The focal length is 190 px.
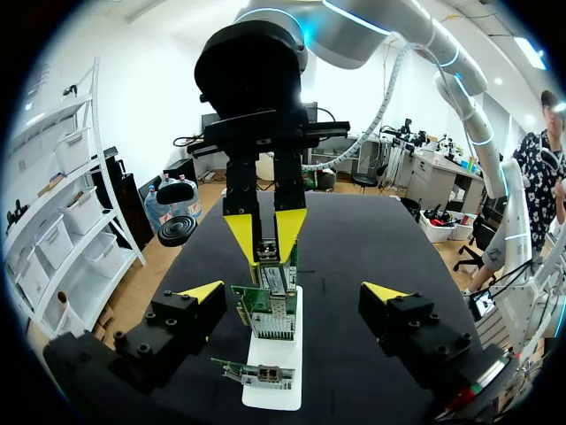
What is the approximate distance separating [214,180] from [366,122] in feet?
8.57

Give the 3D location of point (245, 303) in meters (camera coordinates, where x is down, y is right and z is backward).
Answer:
(0.091, -0.048, -0.176)

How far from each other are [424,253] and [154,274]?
1756 mm

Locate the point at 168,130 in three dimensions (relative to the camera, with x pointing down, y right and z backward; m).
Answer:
(-1.210, -1.731, -1.995)

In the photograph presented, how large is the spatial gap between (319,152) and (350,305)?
2571 millimetres

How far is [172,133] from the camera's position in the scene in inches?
81.69

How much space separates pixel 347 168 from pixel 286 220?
9.529ft

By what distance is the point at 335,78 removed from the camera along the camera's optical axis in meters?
2.17

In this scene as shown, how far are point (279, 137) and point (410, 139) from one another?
211.0cm

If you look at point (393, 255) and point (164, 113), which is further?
point (164, 113)

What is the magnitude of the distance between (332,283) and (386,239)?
0.710ft

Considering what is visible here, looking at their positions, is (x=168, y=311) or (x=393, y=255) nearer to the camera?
(x=168, y=311)

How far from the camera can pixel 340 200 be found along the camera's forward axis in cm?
62.7

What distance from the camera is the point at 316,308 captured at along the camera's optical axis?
298 mm

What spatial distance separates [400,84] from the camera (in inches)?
78.57

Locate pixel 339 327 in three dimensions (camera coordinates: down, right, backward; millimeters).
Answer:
(184, 79, -264)

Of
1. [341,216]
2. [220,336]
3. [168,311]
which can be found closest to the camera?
[168,311]

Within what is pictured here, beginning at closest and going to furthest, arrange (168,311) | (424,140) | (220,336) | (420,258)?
(168,311) < (220,336) < (420,258) < (424,140)

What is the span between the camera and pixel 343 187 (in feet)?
8.55

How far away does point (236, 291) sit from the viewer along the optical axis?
6.65 inches

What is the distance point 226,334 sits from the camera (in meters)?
0.25

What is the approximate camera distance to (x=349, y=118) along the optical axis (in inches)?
97.04
